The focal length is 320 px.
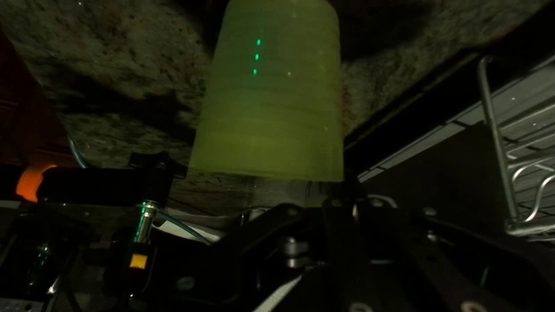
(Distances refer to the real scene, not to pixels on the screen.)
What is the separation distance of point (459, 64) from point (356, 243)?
0.18 m

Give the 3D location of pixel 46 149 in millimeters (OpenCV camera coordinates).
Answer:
(-548, -18, 748)

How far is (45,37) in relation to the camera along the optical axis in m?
0.24

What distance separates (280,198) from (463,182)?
0.37 metres

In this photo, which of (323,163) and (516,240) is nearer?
(516,240)

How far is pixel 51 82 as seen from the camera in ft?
0.97

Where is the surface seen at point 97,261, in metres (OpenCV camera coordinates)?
(-0.120, 0.068, 0.209)

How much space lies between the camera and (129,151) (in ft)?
1.39

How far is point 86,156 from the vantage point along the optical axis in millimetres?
455

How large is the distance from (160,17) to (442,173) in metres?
0.21

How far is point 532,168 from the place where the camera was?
28.3 cm

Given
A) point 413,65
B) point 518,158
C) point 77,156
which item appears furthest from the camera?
point 77,156

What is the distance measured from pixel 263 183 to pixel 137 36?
288 mm

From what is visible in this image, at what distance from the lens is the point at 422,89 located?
247mm

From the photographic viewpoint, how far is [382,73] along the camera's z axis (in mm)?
237

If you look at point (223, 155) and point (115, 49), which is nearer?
point (223, 155)

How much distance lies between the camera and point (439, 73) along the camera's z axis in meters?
0.23

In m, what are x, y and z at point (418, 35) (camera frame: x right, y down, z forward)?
(0.088, -0.077, 0.202)

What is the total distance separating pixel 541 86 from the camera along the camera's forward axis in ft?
0.62

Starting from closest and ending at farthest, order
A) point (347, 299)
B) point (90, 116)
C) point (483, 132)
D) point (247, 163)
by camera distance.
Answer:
1. point (347, 299)
2. point (247, 163)
3. point (483, 132)
4. point (90, 116)

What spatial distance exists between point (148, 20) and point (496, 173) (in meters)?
0.23

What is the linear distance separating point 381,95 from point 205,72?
0.473 feet

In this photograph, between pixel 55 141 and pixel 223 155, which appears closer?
pixel 223 155
